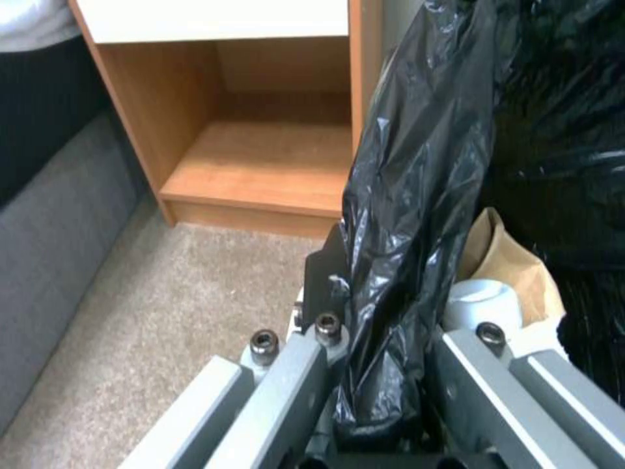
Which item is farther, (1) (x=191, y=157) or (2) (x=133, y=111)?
(1) (x=191, y=157)

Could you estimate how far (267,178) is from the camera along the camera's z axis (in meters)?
0.59

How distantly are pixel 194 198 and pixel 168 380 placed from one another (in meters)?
0.24

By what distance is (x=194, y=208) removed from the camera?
0.61 metres

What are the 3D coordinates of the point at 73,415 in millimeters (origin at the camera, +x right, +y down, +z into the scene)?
(-333, 186, 440)

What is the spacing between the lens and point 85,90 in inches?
20.02

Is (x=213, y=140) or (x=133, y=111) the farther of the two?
(x=213, y=140)

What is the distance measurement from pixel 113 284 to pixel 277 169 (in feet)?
1.10

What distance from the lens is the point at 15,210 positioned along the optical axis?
1.383 feet

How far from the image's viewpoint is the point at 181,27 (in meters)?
0.40

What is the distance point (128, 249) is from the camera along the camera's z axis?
0.62 m

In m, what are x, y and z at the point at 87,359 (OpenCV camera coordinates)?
(-0.348, 0.140, 0.489)

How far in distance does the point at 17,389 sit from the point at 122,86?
0.36 m

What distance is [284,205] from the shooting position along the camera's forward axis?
0.54 m

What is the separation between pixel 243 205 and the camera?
1.836ft

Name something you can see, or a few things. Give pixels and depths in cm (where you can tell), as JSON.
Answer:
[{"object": "brown paper bag", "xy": [514, 275], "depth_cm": 24.9}, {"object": "black bag", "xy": [416, 196]}]

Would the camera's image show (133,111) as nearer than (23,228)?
No

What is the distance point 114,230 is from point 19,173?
0.679 ft
